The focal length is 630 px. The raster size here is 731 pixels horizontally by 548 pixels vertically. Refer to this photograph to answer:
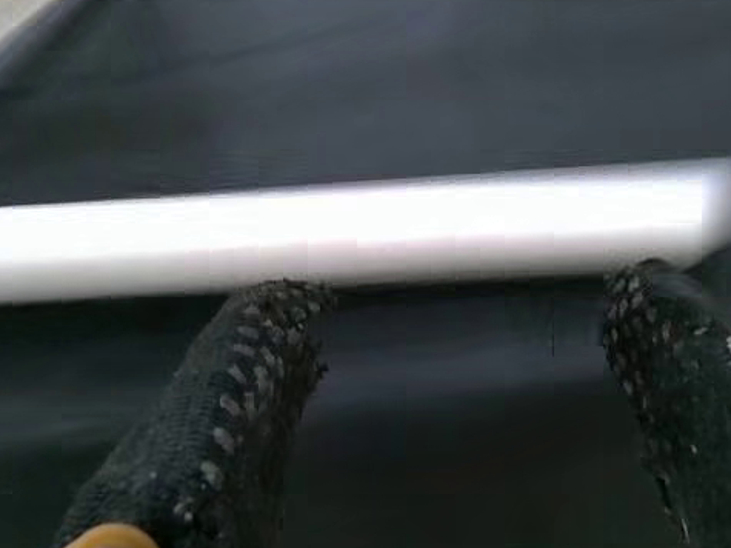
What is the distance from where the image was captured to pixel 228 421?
0.220 feet

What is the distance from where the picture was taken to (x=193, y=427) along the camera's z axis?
0.06 m

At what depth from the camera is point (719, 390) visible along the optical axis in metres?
0.07

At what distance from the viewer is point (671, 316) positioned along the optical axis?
78 millimetres

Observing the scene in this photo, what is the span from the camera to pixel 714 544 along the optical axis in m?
0.07

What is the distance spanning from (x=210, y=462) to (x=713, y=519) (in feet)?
0.18

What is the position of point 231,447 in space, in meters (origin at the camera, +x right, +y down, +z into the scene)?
(-0.014, 0.018, 0.065)

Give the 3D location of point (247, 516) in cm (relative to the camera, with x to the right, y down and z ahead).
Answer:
(-1.2, 2.5, 6.6)

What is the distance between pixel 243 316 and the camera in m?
0.08

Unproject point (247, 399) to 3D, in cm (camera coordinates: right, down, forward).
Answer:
(-1.3, 1.4, 7.1)

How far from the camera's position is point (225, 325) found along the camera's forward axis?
0.08 metres

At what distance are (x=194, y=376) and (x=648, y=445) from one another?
2.27 inches

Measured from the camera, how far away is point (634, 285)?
8.7 cm

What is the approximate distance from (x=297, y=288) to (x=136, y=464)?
3.7cm

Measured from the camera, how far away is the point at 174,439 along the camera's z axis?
2.48 inches
